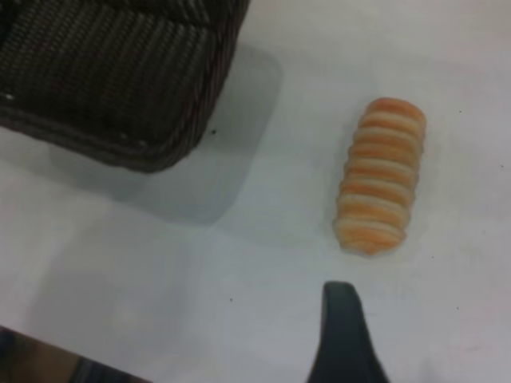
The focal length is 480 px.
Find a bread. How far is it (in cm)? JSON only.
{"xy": [377, 189], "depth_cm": 41.8}
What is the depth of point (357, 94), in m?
0.500
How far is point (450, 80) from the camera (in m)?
0.490
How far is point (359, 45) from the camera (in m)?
0.522
